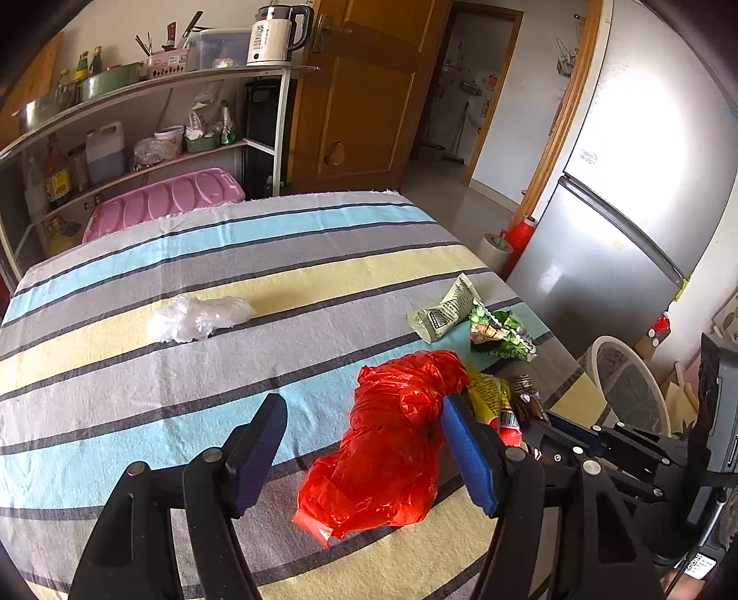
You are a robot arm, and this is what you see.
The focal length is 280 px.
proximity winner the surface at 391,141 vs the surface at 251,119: The surface at 251,119
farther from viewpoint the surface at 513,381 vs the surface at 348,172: The surface at 348,172
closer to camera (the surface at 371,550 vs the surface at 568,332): The surface at 371,550
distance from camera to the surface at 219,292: 20.4cm
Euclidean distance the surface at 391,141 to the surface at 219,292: 146.8cm
